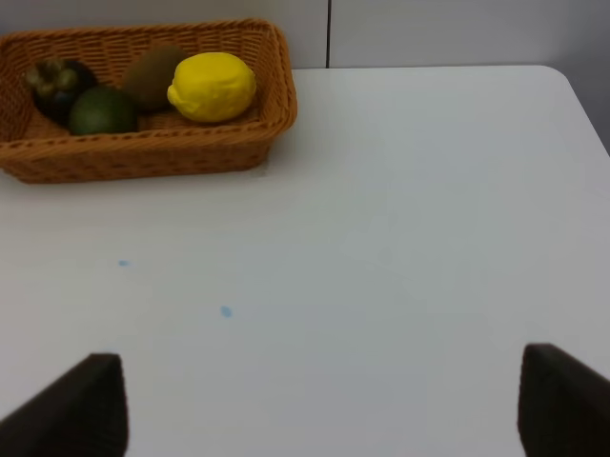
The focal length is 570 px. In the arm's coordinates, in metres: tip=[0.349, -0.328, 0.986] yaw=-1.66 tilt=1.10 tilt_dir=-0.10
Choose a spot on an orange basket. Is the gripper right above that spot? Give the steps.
Orange basket: pixel (39, 151)
Where the gripper would land: below the image
Gap right in the image ≈ -0.213 m
Gap up in the image ≈ 0.299 m
Image right, in the arm's axes = (cos(yaw), sin(yaw)) = (cos(-1.66), sin(-1.66)) = (-0.089, -0.996)
Image up, in the arm's axes = (-sin(yaw), cos(yaw)) = (0.996, -0.089)
Move = gap right × image right + gap up × image up = -0.213 × (-0.089, -0.996) + 0.299 × (0.996, -0.089) = (0.317, 0.186) m
New position = tip + move = (0.349, -0.328) + (0.317, 0.186) = (0.666, -0.142) m
Length of the move = √(0.317² + 0.186²) = 0.368 m
Lined up (within 0.02 m)? 0.368 ≥ 0.02, so no
